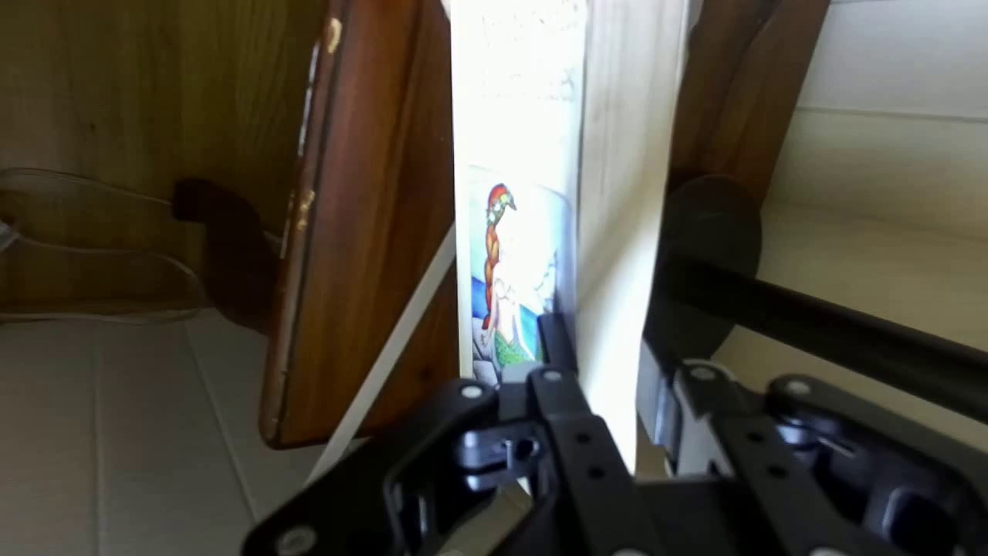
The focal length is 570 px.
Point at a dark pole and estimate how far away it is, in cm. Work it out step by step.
Position in the image: (818, 324)
Opposite edges: (819, 356), (839, 305)
Apparent size = sqrt((839 - 819)^2 + (356 - 305)^2) = 55 px
Physical size: about 2.9 cm
Distance from the camera = focal length * physical size / apparent size = 570 * 2.9 / 55 = 30.1 cm
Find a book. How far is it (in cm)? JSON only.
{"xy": [517, 239], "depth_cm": 16.9}
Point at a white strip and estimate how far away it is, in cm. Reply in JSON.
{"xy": [394, 340], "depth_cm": 30.0}
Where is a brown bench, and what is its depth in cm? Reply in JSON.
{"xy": [370, 232], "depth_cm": 27.8}
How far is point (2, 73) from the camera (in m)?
0.569
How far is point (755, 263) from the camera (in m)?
0.421
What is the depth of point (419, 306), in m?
0.302
